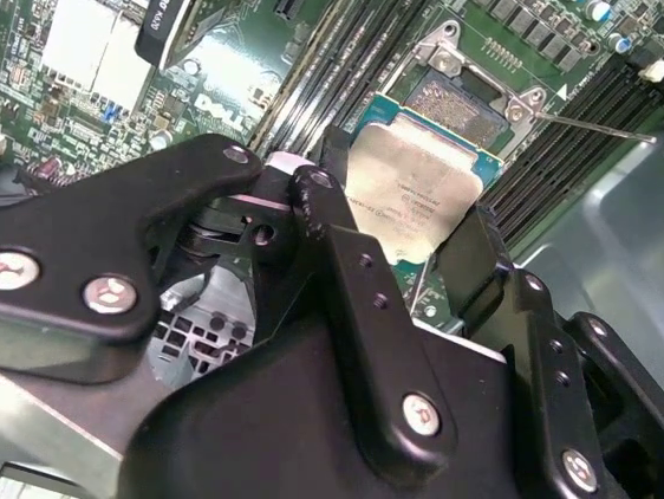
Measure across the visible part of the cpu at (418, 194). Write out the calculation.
True span ≈ 4.2 cm
Edges: (348, 152), (460, 220)
Span in the image = √((460 - 348)² + (220 - 152)²) = 131 px
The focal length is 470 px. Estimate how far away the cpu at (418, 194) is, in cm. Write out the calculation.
Distance from the camera = focal length × true span / span in the image = 470 × 4.2 / 131 = 15.1 cm
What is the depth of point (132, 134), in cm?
24.7
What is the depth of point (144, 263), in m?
0.067
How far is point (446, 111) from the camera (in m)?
0.237
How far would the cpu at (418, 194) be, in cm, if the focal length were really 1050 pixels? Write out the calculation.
Distance from the camera = focal length × true span / span in the image = 1050 × 4.2 / 131 = 33.7 cm
